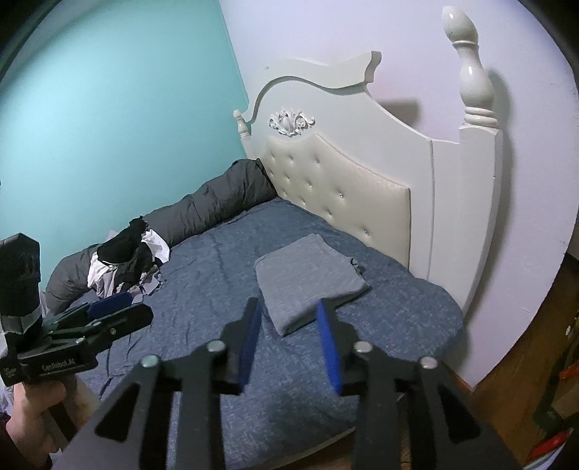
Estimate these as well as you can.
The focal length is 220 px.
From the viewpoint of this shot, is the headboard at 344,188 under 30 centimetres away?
no
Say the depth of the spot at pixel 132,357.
49.8 centimetres
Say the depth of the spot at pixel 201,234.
109.5 centimetres
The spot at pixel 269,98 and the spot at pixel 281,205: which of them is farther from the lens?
the spot at pixel 281,205
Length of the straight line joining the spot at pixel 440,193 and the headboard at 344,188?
30.4 centimetres
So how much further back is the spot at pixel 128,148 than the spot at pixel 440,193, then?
68.8 centimetres
